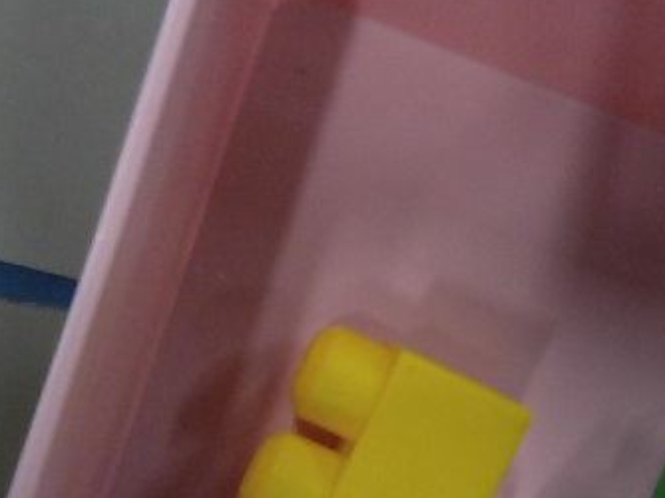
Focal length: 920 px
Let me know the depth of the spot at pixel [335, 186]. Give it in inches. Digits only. 10.3
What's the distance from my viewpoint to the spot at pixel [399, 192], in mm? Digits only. 265
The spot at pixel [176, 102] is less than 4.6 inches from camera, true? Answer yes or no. No
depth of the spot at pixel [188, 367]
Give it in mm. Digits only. 259
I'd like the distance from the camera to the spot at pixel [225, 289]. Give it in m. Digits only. 0.260
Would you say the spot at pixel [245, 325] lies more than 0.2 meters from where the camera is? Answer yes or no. Yes
